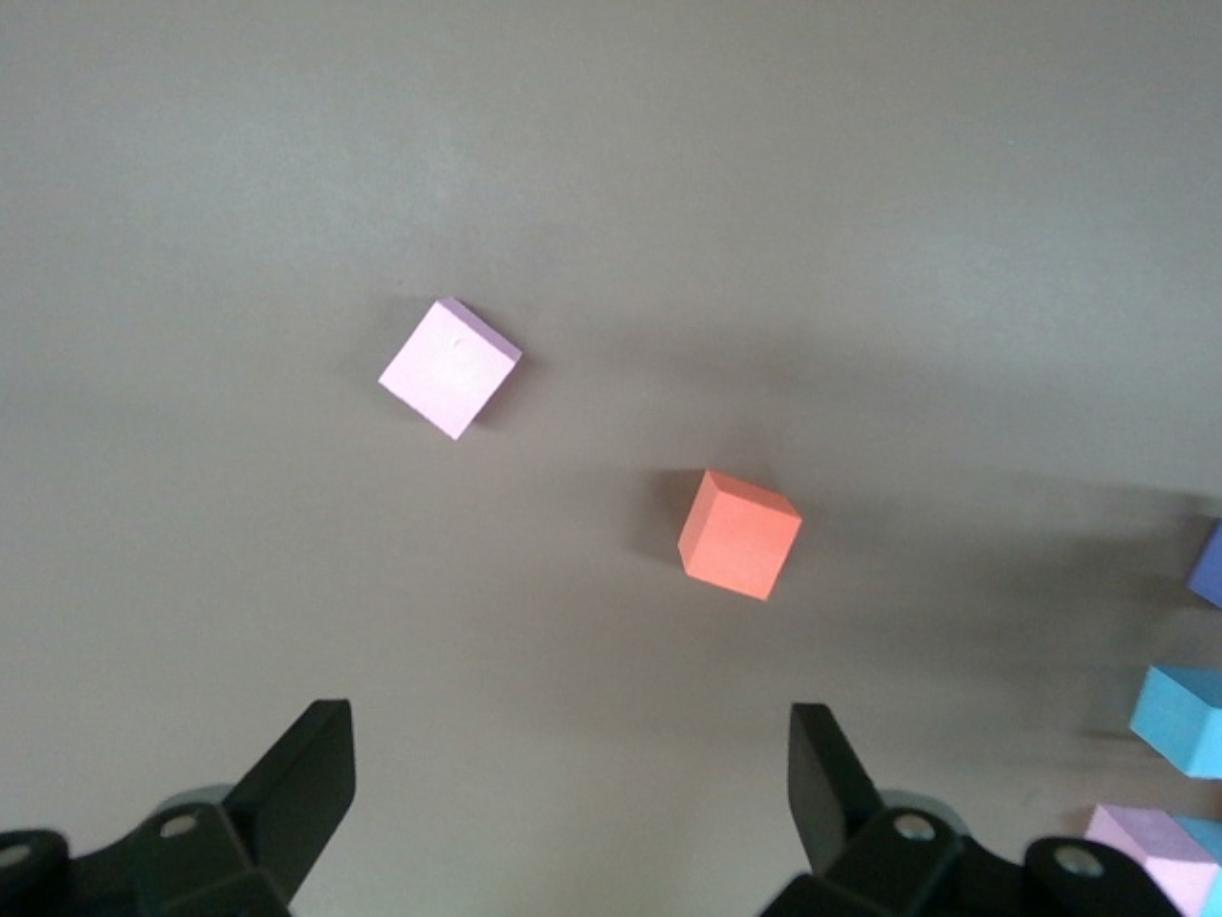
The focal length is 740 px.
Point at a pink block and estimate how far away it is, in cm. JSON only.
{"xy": [455, 362], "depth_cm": 45.6}
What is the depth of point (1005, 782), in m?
0.620
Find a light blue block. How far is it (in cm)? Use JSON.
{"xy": [1177, 717], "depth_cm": 56.7}
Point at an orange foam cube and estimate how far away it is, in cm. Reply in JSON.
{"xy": [739, 530], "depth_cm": 48.9}
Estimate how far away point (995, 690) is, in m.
0.597
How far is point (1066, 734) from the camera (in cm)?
61.0
